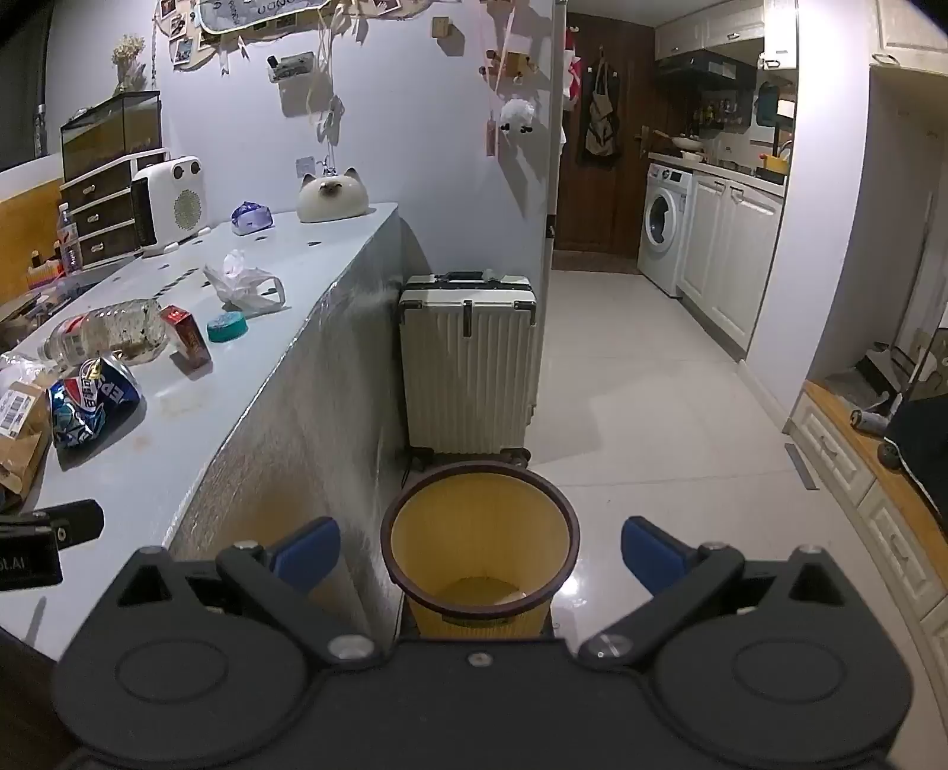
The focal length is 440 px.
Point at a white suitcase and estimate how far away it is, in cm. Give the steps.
Location: (468, 330)
Endpoints: (403, 364), (533, 362)
Apparent size = sqrt((533 - 403)^2 + (364 - 362)^2) = 130 px
Actual size ≈ 33.5 cm
Depth = focal length * actual size / apparent size = 440 * 33.5 / 130 = 113.4 cm
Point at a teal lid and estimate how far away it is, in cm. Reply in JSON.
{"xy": [225, 327], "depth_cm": 41.6}
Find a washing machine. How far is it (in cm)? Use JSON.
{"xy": [669, 191], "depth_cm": 233.0}
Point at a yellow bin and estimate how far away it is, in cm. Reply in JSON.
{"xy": [481, 541], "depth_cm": 68.8}
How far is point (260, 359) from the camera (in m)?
0.387
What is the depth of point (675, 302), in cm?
248.5
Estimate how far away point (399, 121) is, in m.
0.954
